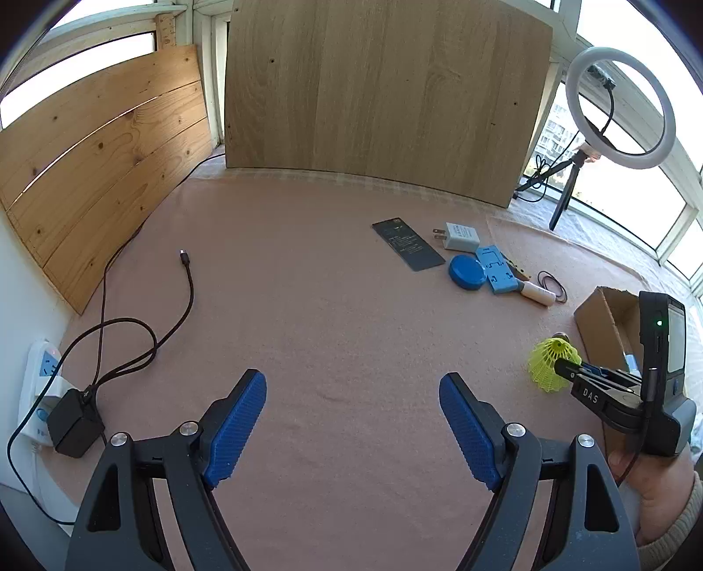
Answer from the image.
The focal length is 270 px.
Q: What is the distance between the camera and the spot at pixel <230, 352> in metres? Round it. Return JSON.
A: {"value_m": 0.23}
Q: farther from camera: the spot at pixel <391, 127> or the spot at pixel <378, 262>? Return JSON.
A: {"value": "spot at pixel <391, 127>"}
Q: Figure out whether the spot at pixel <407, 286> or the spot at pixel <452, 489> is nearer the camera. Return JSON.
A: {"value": "spot at pixel <452, 489>"}
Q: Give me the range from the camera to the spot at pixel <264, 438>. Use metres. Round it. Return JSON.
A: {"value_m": 0.19}
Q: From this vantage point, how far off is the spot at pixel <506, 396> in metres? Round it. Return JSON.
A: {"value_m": 0.23}
